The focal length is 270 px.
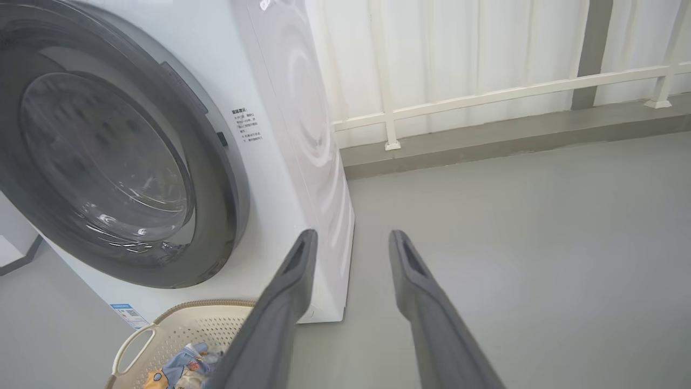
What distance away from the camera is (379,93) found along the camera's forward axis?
1.24m

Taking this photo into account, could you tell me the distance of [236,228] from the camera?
0.41 metres

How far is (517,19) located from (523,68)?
0.19 metres

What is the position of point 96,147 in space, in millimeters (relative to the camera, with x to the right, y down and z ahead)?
(-433, -119, 454)

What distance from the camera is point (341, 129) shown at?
132.9cm

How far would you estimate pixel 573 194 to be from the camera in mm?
828

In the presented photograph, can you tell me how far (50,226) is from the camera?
0.49 meters

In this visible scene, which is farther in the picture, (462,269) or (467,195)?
(467,195)

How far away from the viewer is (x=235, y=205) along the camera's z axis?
1.270 ft

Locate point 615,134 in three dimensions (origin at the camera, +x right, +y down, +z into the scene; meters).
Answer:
(1.107, -0.330, 1.032)

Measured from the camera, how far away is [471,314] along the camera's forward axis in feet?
1.88

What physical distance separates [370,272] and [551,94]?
4.129 ft

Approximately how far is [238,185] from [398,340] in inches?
17.64

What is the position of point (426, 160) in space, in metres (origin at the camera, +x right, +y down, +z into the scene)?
(0.372, -0.246, 1.195)

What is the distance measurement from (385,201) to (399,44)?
67.9 cm

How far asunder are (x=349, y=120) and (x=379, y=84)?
0.21 m

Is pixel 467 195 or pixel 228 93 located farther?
pixel 467 195

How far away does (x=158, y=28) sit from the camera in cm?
31.5

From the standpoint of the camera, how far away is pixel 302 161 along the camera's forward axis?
472mm

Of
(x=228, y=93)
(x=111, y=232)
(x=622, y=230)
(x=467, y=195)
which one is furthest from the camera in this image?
(x=467, y=195)

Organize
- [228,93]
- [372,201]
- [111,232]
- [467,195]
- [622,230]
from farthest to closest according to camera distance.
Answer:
1. [372,201]
2. [467,195]
3. [622,230]
4. [111,232]
5. [228,93]

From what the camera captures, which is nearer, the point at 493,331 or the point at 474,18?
the point at 493,331

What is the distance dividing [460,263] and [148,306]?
796mm
